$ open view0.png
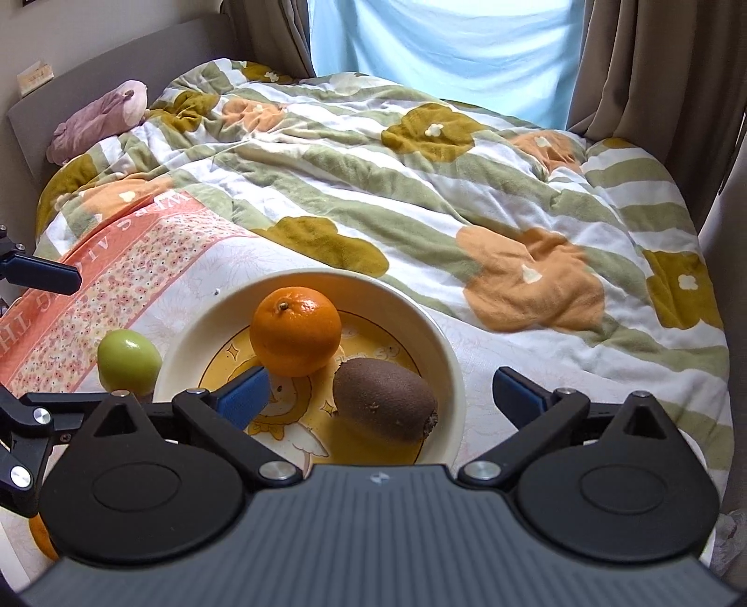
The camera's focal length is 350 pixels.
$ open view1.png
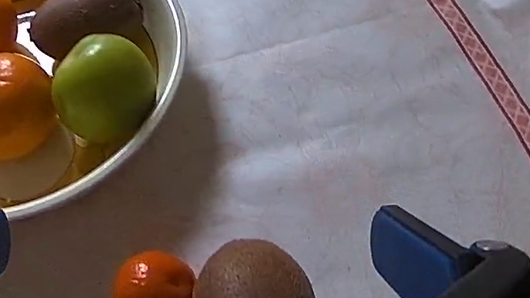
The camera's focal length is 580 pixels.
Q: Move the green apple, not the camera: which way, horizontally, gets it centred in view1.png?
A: Right.
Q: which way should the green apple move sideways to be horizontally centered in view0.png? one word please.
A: Right.
